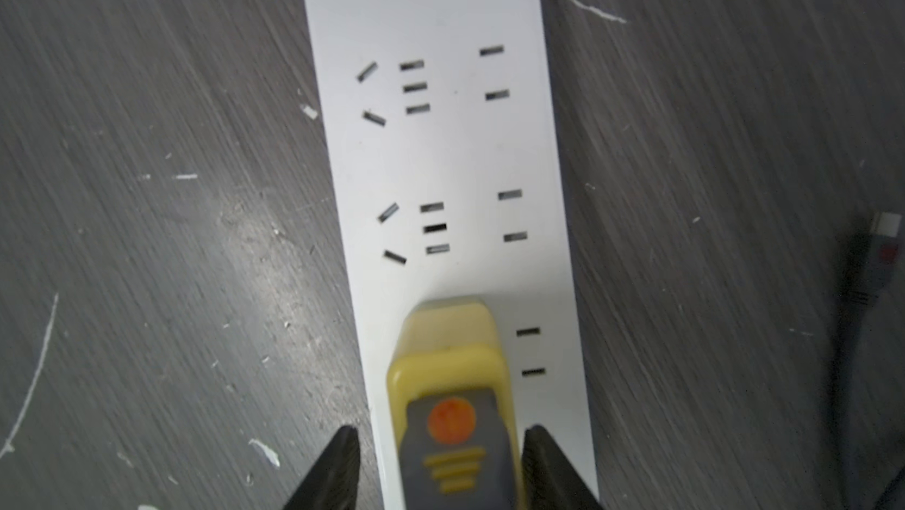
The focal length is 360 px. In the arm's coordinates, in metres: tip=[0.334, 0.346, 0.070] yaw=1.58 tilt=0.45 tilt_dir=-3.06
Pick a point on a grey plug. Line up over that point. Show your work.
Grey plug: pixel (456, 465)
Going straight down, the gripper lands at: (455, 365)
Offset right in the picture ~ 0.002 m
Offset up in the picture ~ 0.013 m, ignoring height (the point only appears below the landing spot because of the viewpoint)
Picture right, in the arm's axes = (cos(yaw), sin(yaw)) = (cos(1.58), sin(1.58)) = (-0.009, 1.000)
Picture up, in the arm's axes = (-sin(yaw), cos(yaw)) = (-1.000, -0.009)
Move = offset right * picture right + offset up * picture up = 0.002 * (-0.009, 1.000) + 0.013 * (-1.000, -0.009) = (-0.013, 0.002) m
New position = tip + move = (0.334, 0.346) + (-0.013, 0.002) = (0.321, 0.348) m
Length of the move = sqrt((-0.013)**2 + 0.002**2) = 0.013 m
Lined up before the move (within 0.02 m)? 0.013 < 0.02, so yes
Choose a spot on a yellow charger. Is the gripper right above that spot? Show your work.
Yellow charger: pixel (448, 350)
Going straight down, the gripper lands at: (455, 365)
Offset right in the picture ~ 0.000 m
Offset up in the picture ~ 0.028 m
Picture right, in the arm's axes = (cos(yaw), sin(yaw)) = (cos(1.58), sin(1.58)) = (-0.009, 1.000)
Picture up, in the arm's axes = (-sin(yaw), cos(yaw)) = (-1.000, -0.009)
Move = offset right * picture right + offset up * picture up = 0.000 * (-0.009, 1.000) + 0.028 * (-1.000, -0.009) = (-0.028, 0.000) m
New position = tip + move = (0.334, 0.346) + (-0.028, 0.000) = (0.306, 0.346) m
Length of the move = sqrt((-0.028)**2 + 0.000**2) = 0.028 m
Lined up (within 0.02 m)? 0.028 >= 0.02, so no
